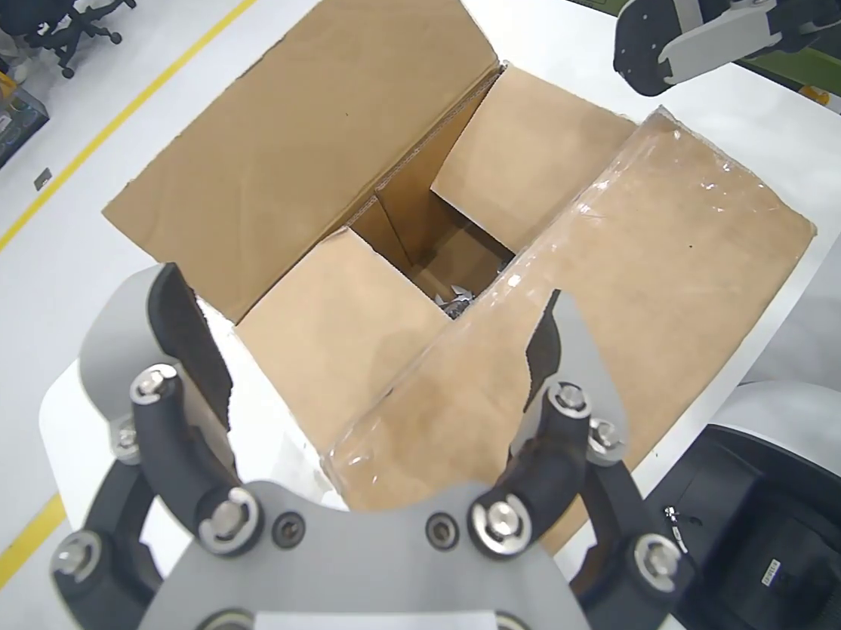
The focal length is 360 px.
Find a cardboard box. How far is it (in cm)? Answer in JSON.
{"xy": [377, 166], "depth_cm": 28.2}
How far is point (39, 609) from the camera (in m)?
1.025
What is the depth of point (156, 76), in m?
1.878
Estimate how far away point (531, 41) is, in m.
0.494
